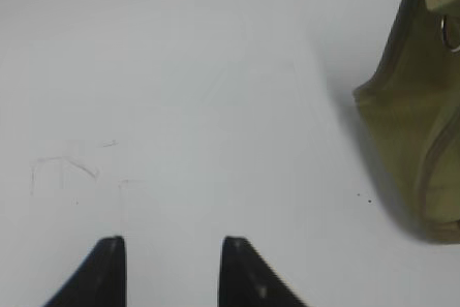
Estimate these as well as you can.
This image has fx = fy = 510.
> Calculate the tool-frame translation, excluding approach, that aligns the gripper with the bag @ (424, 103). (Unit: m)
0.183 m right, 0.031 m down
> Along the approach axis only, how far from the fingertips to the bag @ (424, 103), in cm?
~25.3 cm
